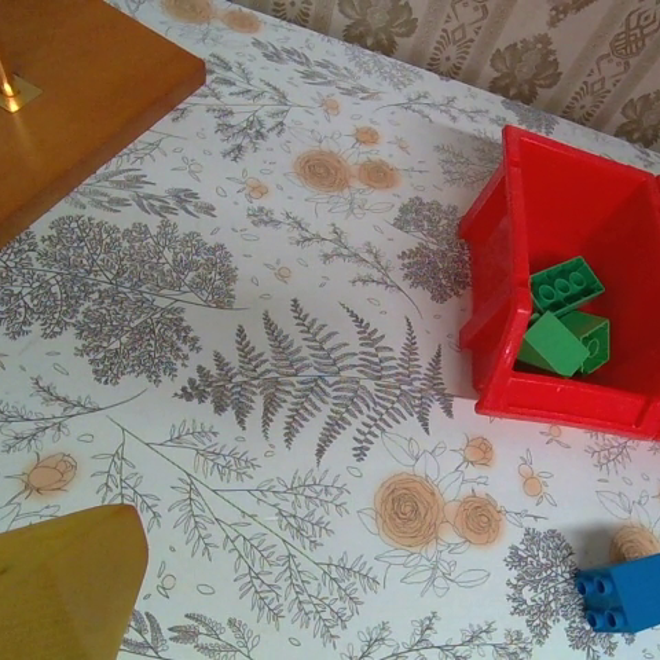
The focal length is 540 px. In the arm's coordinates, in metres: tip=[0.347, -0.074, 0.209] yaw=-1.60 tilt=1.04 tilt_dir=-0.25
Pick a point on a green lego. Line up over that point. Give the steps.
Green lego: pixel (550, 347)
Going straight down, the gripper lands at: (271, 607)
Offset right in the picture ≈ 0.149 m
Offset up in the picture ≈ 0.142 m
Picture right, in the arm's axes = (cos(yaw), sin(yaw)) = (cos(-1.60), sin(-1.60)) = (-0.029, -1.000)
Picture up, in the arm's axes = (-sin(yaw), cos(yaw)) = (1.000, -0.029)
Move = offset right × picture right + offset up × picture up = 0.149 × (-0.029, -1.000) + 0.142 × (1.000, -0.029) = (0.138, -0.153) m
Target = tip + move = (0.347, -0.074) + (0.138, -0.153) = (0.485, -0.227) m
Length of the move = √(0.138² + (-0.153)²) = 0.206 m
Lined up already (within 0.02 m)? 0.206 ≥ 0.02, so no
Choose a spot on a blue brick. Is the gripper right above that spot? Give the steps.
Blue brick: pixel (630, 597)
Going straight down, the gripper lands at: (271, 607)
Offset right in the picture ≈ 0.178 m
Offset up in the picture ≈ 0.004 m
Picture right, in the arm's axes = (cos(yaw), sin(yaw)) = (cos(-1.60), sin(-1.60)) = (-0.029, -1.000)
Picture up, in the arm's axes = (-sin(yaw), cos(yaw)) = (1.000, -0.029)
Move = offset right × picture right + offset up × picture up = 0.178 × (-0.029, -1.000) + 0.004 × (1.000, -0.029) = (-0.001, -0.178) m
Target = tip + move = (0.347, -0.074) + (-0.001, -0.178) = (0.346, -0.252) m
Length of the move = √((-0.001)² + (-0.178)²) = 0.178 m
Lined up (within 0.02 m)? 0.178 ≥ 0.02, so no
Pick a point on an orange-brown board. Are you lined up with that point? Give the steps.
Orange-brown board: pixel (110, 76)
Going straight down, the gripper lands at: (271, 607)
Offset right in the picture ≈ -0.140 m
Offset up in the picture ≈ 0.299 m
Picture right, in the arm's axes = (cos(yaw), sin(yaw)) = (cos(-1.60), sin(-1.60)) = (-0.029, -1.000)
Picture up, in the arm's axes = (-sin(yaw), cos(yaw)) = (1.000, -0.029)
Move = offset right × picture right + offset up × picture up = -0.140 × (-0.029, -1.000) + 0.299 × (1.000, -0.029) = (0.303, 0.131) m
Target = tip + move = (0.347, -0.074) + (0.303, 0.131) = (0.650, 0.057) m
Length of the move = √(0.303² + 0.131²) = 0.330 m
Lined up (within 0.02 m)? 0.330 ≥ 0.02, so no
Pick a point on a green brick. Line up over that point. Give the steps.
Green brick: pixel (563, 288)
Going straight down, the gripper lands at: (271, 607)
Offset right in the picture ≈ 0.175 m
Offset up in the picture ≈ 0.200 m
Picture right, in the arm's axes = (cos(yaw), sin(yaw)) = (cos(-1.60), sin(-1.60)) = (-0.029, -1.000)
Picture up, in the arm's axes = (-sin(yaw), cos(yaw)) = (1.000, -0.029)
Move = offset right × picture right + offset up × picture up = 0.175 × (-0.029, -1.000) + 0.200 × (1.000, -0.029) = (0.195, -0.181) m
Target = tip + move = (0.347, -0.074) + (0.195, -0.181) = (0.542, -0.255) m
Length of the move = √(0.195² + (-0.181)²) = 0.266 m
Lined up already (within 0.02 m)? 0.266 ≥ 0.02, so no
